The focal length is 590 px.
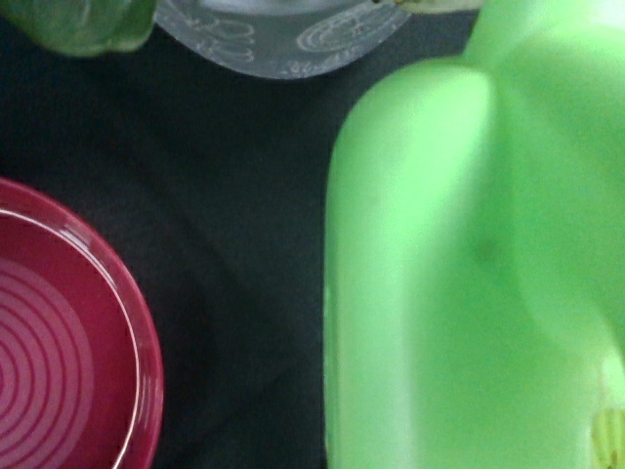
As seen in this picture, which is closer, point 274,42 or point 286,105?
point 274,42

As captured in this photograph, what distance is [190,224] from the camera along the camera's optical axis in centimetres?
27.2

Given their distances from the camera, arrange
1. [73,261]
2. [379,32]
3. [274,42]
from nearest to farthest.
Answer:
[274,42] → [379,32] → [73,261]

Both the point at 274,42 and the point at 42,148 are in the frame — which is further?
the point at 42,148

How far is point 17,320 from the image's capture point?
0.270m

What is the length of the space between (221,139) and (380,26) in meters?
0.109

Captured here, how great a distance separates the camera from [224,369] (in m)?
0.272

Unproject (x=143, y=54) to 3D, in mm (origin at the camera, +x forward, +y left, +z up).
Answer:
(272, 78, 83)

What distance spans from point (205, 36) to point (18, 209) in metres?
0.141

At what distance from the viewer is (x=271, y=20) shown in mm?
157

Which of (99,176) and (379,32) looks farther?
(99,176)

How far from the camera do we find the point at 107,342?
26.9cm

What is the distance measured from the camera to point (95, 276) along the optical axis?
269mm

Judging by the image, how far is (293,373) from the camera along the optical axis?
0.272 metres

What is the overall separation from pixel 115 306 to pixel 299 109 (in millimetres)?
122

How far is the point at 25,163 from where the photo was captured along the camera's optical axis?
0.892ft

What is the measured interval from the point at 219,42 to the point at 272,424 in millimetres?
172

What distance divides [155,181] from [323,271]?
0.087m

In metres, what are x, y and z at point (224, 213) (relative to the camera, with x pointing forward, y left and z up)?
(0.272, 0.041, 0.010)

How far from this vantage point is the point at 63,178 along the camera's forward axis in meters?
0.272

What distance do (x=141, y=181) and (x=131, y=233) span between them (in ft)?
0.079

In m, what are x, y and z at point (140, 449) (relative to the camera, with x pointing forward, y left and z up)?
(0.260, 0.075, -0.093)

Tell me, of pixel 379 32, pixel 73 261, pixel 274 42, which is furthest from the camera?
pixel 73 261
